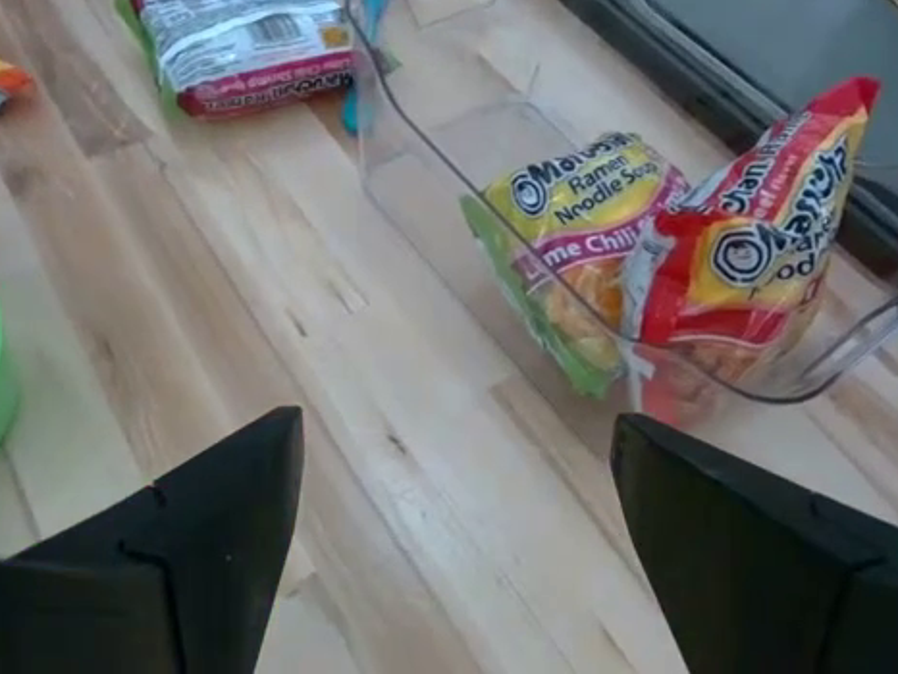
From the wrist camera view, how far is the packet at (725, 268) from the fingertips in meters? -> 0.164
